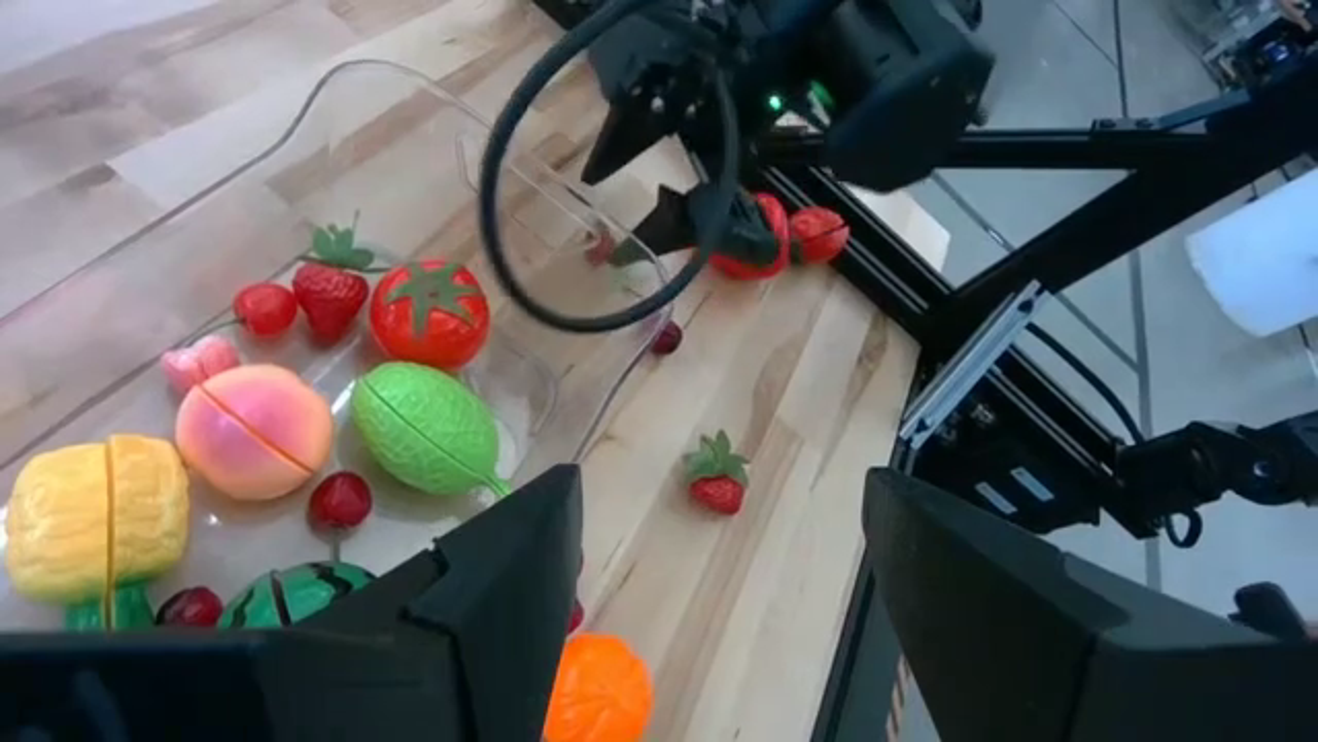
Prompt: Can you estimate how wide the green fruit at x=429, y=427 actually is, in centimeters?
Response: about 5.8 centimeters

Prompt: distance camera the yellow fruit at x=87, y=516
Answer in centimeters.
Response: about 21.1 centimeters

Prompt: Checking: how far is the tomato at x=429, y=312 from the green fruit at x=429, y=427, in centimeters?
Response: about 5.5 centimeters

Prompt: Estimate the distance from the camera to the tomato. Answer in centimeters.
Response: about 30.0 centimeters

